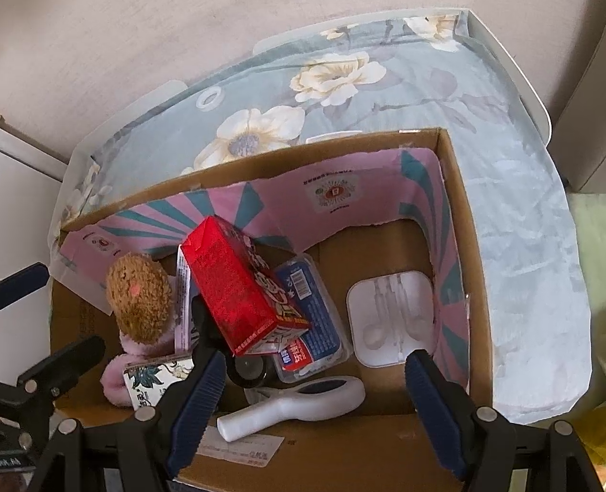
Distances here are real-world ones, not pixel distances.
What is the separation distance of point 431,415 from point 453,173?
0.09 metres

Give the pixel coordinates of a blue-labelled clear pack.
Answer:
[314,320]

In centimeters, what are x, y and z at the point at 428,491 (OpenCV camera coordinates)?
(4.8, 9.2, 7.4)

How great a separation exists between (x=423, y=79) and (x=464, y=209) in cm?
21.5

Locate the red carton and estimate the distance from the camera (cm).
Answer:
(237, 291), 14.6 cm

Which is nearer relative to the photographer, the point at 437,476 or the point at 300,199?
the point at 437,476

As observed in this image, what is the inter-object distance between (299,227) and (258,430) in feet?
0.43

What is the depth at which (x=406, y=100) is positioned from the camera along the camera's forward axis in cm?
23.7

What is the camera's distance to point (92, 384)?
20.2 centimetres

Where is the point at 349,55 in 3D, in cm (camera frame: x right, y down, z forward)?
(5.0, -22.0, 28.1)

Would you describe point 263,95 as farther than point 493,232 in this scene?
Yes

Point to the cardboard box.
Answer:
(464,248)

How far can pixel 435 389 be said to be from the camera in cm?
7.9

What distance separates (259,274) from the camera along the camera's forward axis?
0.16 m

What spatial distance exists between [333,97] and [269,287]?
21.0 cm

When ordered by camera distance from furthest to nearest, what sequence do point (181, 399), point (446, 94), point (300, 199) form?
point (446, 94) → point (300, 199) → point (181, 399)

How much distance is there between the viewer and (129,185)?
356 mm

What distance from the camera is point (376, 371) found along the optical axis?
17.2cm

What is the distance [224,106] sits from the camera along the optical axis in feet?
1.07

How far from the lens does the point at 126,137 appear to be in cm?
41.2

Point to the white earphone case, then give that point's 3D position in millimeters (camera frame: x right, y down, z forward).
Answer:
(391, 320), at (56, 47, 176)
